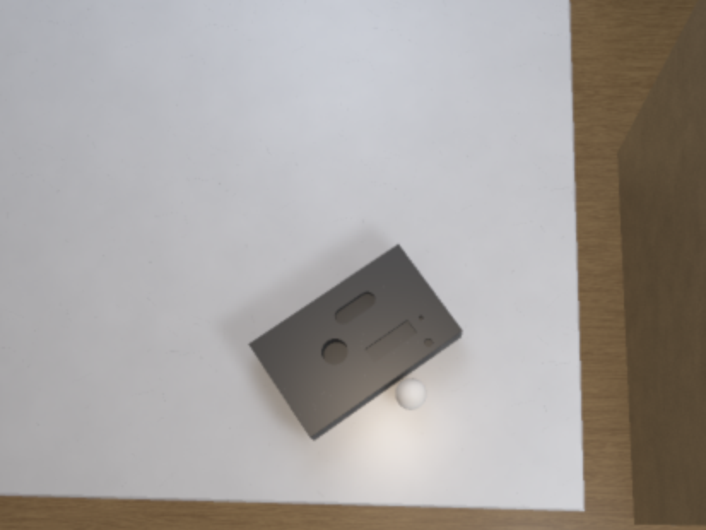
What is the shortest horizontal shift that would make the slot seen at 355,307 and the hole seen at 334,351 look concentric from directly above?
about 50 mm

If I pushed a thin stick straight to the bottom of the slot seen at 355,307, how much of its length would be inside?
about 10 mm

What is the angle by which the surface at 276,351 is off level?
about 0°

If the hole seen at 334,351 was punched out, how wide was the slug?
about 27 mm

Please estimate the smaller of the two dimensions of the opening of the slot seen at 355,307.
about 18 mm

